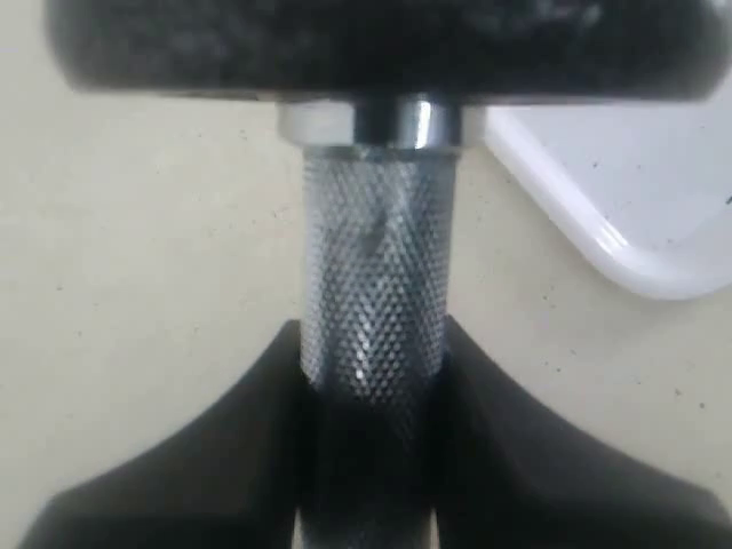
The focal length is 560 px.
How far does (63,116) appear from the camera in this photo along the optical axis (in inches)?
11.11

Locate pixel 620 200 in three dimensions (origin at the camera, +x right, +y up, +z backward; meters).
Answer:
(0.103, 0.019, -0.228)

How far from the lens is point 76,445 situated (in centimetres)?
21.9

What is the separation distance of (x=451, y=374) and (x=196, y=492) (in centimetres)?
4.8

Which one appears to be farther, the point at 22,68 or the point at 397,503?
the point at 22,68

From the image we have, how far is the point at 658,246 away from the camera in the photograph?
0.22m

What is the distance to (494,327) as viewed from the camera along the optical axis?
21.5 centimetres

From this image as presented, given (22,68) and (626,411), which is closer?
(626,411)

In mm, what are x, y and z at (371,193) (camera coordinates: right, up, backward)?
(1, 8, -85)

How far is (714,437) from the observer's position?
0.633ft

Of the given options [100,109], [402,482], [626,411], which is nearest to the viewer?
[402,482]

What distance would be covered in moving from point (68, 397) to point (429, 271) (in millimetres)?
195

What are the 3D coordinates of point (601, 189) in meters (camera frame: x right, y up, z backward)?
(0.097, 0.024, -0.230)

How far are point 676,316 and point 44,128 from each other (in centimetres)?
29.4

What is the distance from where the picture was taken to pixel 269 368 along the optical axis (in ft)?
0.33

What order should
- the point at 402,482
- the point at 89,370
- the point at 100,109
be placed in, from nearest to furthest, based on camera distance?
the point at 402,482 < the point at 89,370 < the point at 100,109

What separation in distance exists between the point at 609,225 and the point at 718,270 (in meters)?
0.04

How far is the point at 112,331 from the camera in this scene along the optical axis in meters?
0.23

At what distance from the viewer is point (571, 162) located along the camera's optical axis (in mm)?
236

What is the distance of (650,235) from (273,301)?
0.15 m

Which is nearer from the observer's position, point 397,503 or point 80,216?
point 397,503

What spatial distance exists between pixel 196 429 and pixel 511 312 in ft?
0.52

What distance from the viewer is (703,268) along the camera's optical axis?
0.21m
